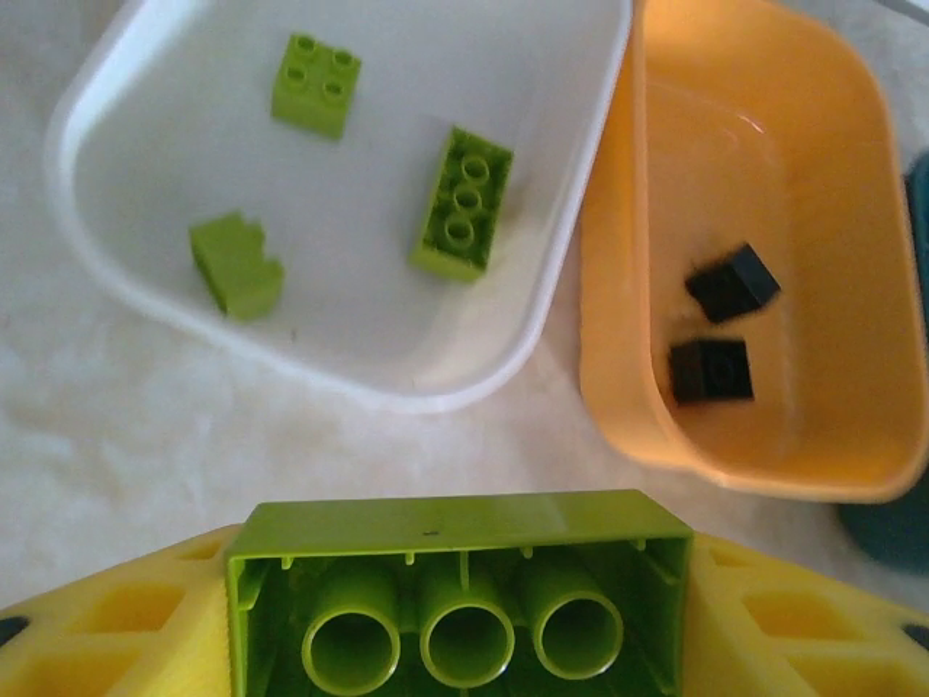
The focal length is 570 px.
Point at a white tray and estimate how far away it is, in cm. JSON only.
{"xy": [166, 141], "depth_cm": 22.8}
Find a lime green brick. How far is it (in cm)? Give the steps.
Pixel: (317, 76)
Endpoints: (302, 126), (329, 47)
Apparent size = √((329 - 302)² + (126 - 47)²) = 83 px
True size ≈ 3.6 cm
Distance from the camera = focal length · true size / apparent size = 570 · 3.6 / 83 = 24.7 cm
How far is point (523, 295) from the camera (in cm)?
21.2
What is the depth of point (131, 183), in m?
0.225
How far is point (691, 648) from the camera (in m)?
0.076
